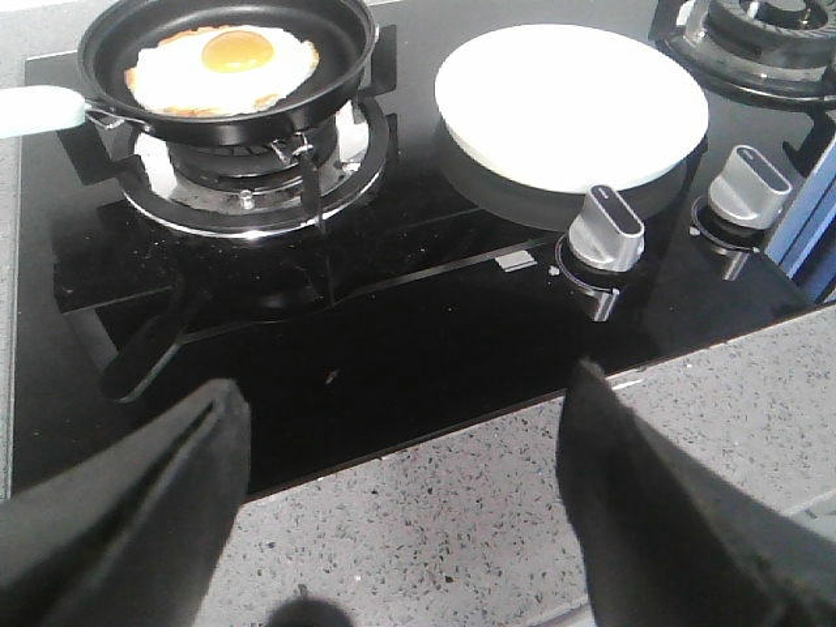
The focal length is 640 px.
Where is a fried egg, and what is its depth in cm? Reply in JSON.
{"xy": [210, 71], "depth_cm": 36.7}
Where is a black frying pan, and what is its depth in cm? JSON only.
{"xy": [341, 29], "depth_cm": 40.0}
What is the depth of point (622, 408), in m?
0.10
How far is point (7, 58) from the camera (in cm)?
51.8
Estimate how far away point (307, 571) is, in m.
0.26
